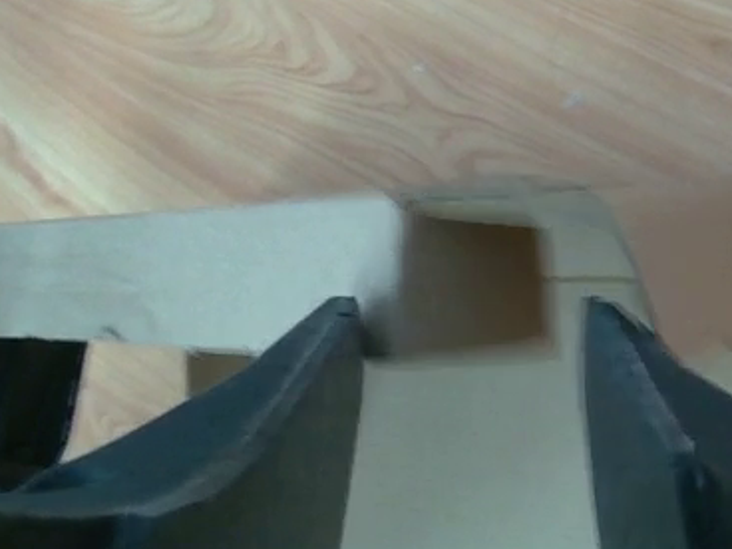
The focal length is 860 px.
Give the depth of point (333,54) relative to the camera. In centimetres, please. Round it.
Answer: Depth: 34 centimetres.
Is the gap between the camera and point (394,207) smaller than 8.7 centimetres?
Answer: no
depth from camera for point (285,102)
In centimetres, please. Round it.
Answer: 36 centimetres or so.
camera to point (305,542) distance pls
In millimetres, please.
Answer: Depth: 108 millimetres.
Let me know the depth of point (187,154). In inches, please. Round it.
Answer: Estimated at 16 inches.
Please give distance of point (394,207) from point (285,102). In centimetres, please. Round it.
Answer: It comes to 22 centimetres.
